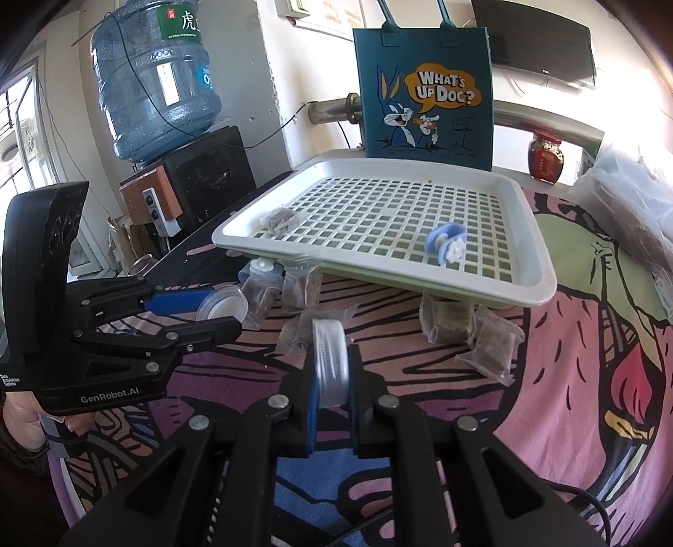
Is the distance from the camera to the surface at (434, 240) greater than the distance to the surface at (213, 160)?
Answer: Nope.
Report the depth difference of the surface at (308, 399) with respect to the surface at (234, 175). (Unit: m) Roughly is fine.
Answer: -0.42
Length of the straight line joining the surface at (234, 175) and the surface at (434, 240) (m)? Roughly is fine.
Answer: 0.47
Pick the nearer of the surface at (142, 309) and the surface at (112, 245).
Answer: surface at (142, 309)
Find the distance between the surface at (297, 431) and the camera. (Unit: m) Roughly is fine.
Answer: 0.07
